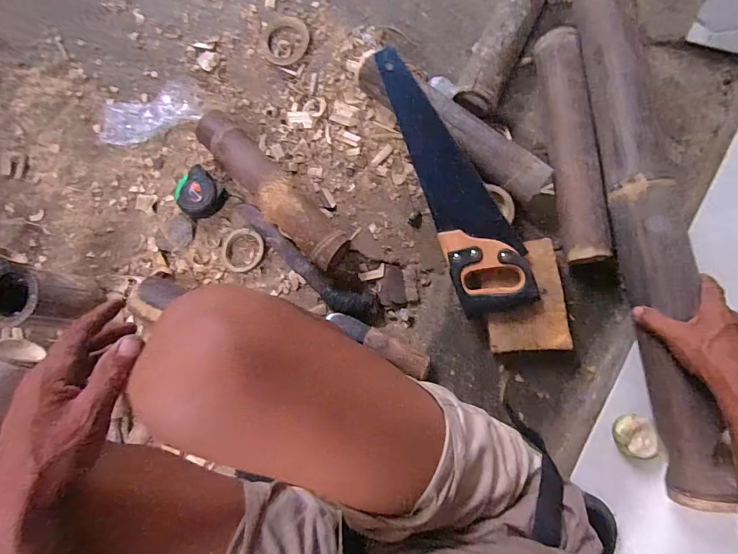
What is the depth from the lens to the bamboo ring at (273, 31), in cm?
74.5
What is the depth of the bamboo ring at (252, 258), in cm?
71.4
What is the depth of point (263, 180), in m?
0.654
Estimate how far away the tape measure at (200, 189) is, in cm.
72.0
